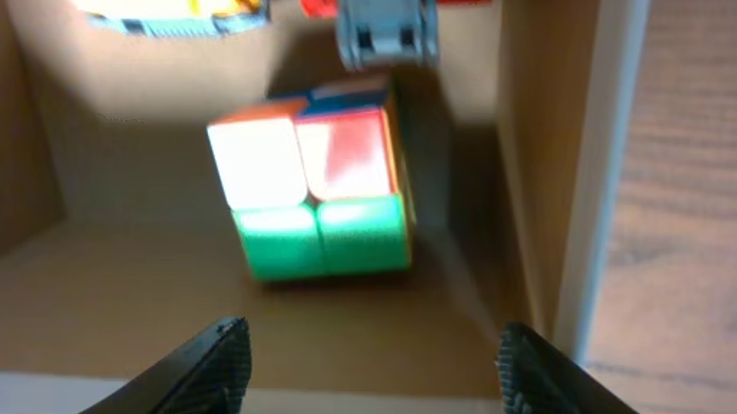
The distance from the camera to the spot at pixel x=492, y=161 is 6.8 inches.
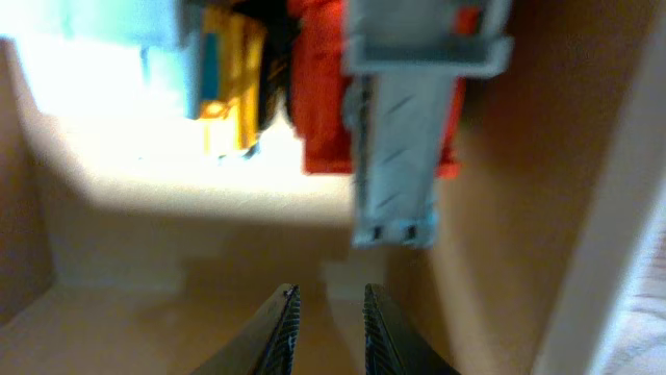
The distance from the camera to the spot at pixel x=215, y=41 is 3.4 inches.
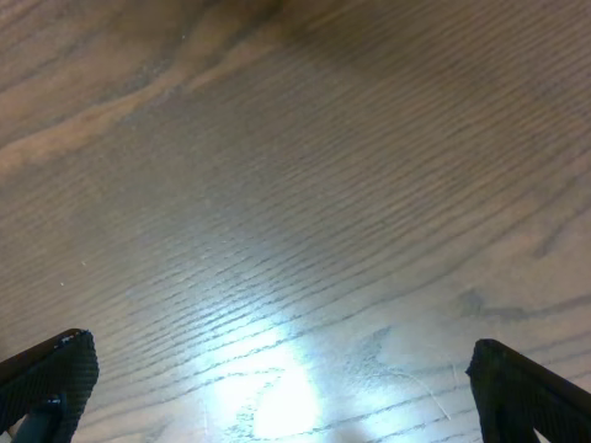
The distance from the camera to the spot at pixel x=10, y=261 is 9.4 inches.
